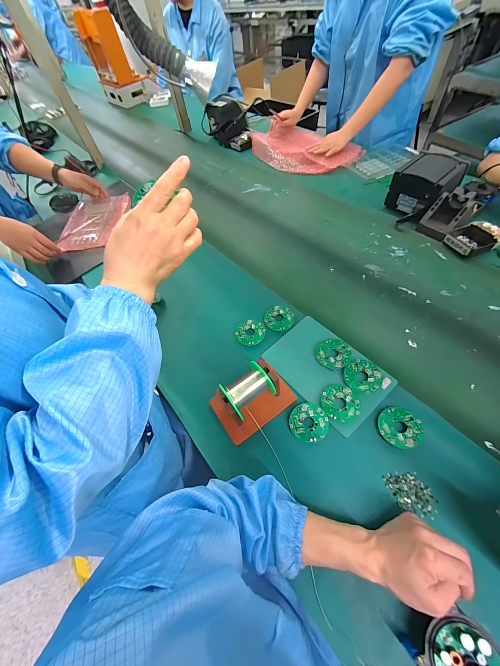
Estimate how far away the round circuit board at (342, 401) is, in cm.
44.5
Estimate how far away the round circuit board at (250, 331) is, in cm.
55.8
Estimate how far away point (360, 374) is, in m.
0.46
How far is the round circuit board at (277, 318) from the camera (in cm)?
56.3
